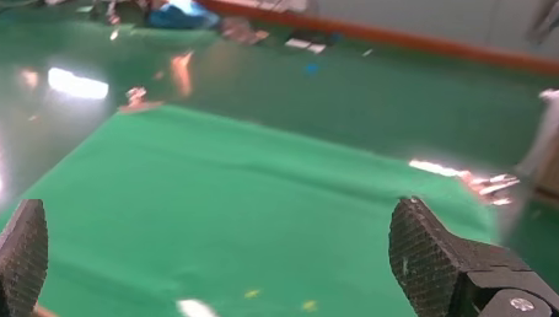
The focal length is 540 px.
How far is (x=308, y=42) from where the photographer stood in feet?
10.474

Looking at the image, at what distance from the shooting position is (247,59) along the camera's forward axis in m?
2.949

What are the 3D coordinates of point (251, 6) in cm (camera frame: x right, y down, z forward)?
(-19.3, -96.4, 347.5)

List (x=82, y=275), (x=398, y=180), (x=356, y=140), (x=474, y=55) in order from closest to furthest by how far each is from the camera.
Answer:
(x=82, y=275) → (x=398, y=180) → (x=356, y=140) → (x=474, y=55)

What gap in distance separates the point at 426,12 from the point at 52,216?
2895 millimetres

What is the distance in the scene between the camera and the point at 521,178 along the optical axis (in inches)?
86.43

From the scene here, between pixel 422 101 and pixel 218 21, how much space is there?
52.88 inches

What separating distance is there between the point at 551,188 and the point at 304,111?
3.369ft

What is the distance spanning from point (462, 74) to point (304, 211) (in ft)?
8.287

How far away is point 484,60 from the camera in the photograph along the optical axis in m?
3.214

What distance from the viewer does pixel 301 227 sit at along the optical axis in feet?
2.257

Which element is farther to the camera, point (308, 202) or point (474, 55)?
point (474, 55)

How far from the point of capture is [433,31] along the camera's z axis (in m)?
3.227

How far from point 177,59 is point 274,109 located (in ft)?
2.344

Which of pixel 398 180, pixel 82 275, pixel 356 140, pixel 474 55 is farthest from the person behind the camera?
pixel 474 55

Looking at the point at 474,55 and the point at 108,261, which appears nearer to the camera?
the point at 108,261

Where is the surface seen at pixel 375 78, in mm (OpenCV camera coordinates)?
(474, -409, 2892)

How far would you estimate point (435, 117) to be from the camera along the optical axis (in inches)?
102.94

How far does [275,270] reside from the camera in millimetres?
621

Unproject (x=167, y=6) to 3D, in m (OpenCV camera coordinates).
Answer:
(-0.686, -0.925, 3.238)

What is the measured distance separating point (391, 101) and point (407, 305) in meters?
2.177

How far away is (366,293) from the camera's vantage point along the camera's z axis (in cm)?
61.4

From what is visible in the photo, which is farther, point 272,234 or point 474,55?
point 474,55
